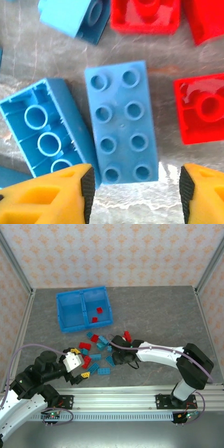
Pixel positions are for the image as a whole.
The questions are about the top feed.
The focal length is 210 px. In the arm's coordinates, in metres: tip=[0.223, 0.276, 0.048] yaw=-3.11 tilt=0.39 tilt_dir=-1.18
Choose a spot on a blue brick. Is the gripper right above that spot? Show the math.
Blue brick: at (122, 123)
Where the gripper would land: (140, 160)
Offset right in the picture ≈ -0.009 m
Offset up in the picture ≈ 0.020 m
Picture right, in the arm's axes = (cos(yaw), sin(yaw)) = (cos(-3.11), sin(-3.11)) = (-1.000, -0.032)
Picture up, in the arm's axes = (-sin(yaw), cos(yaw)) = (0.032, -1.000)
Move = offset right × picture right + offset up × picture up = -0.009 × (-1.000, -0.032) + 0.020 × (0.032, -1.000) = (0.010, -0.020) m
New position = tip + move = (0.223, 0.276) + (0.010, -0.020) = (0.233, 0.256) m
Distance to move = √(0.010² + (-0.020)²) = 0.022 m
Lined up (within 0.02 m)? 0.022 ≥ 0.02, so no
